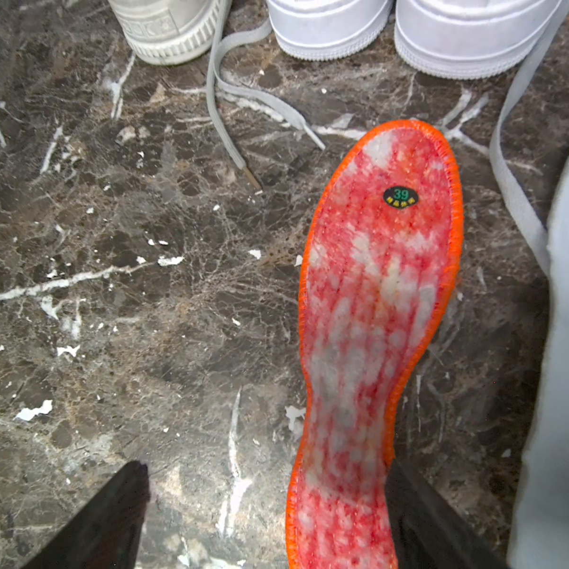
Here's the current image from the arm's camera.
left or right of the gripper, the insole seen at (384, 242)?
Looks like right.
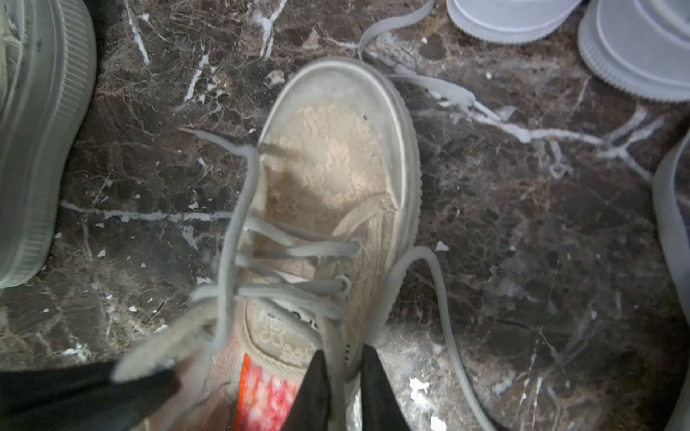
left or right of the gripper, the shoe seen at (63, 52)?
Looks like left.
